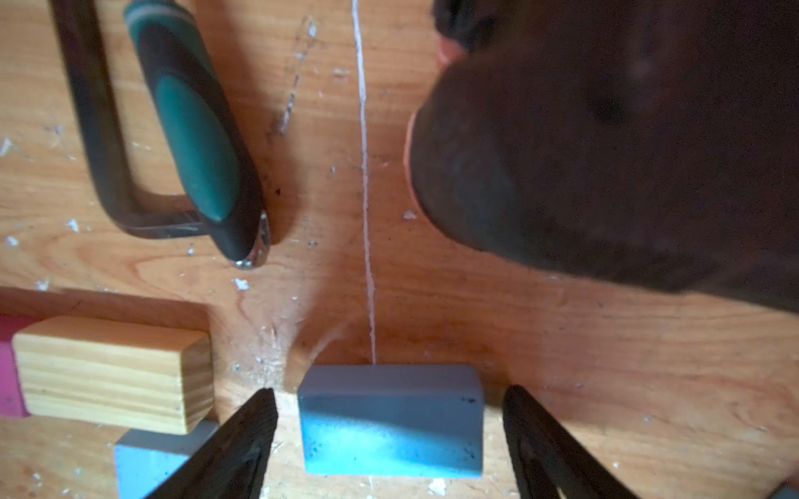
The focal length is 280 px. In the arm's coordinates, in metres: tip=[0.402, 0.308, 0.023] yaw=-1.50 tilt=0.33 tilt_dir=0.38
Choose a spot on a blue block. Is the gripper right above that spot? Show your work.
Blue block: pixel (388, 421)
Where the gripper would land: (393, 403)
Offset right in the picture: about 0.000 m
Offset up in the picture: about 0.001 m
Picture right, in the arm's axes = (cos(yaw), sin(yaw)) = (cos(-1.50), sin(-1.50)) = (0.071, -0.997)
Picture up, in the arm's axes = (-sin(yaw), cos(yaw)) = (0.997, 0.071)
Move = offset right * picture right + offset up * picture up = 0.000 * (0.071, -0.997) + 0.001 * (0.997, 0.071) = (0.001, 0.000) m
New position = tip + move = (0.402, 0.308) + (0.001, 0.000) = (0.403, 0.308) m
Length of the move = sqrt(0.001^2 + 0.000^2) = 0.001 m
Lined up (within 0.02 m)? 0.001 < 0.02, so yes
